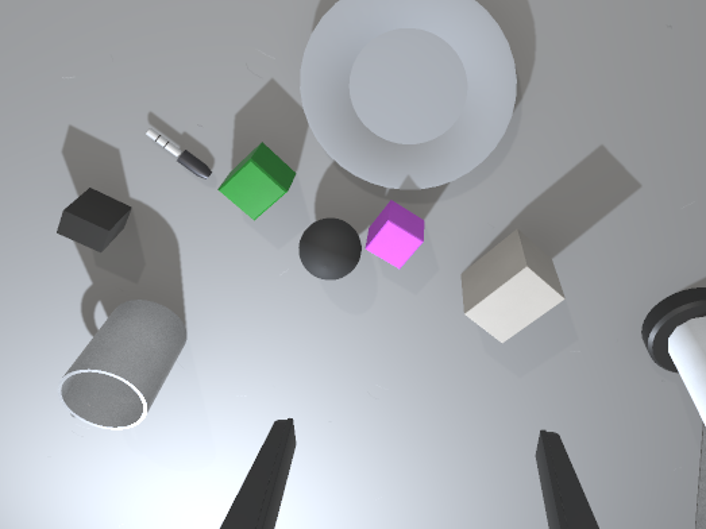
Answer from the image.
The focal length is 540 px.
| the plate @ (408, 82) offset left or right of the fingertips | Left: 0.014 m. |
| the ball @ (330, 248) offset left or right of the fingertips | Left: 0.073 m. |
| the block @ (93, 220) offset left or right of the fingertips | Left: 0.260 m. |
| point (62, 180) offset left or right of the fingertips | Left: 0.300 m. |
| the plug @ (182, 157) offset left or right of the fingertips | Left: 0.189 m. |
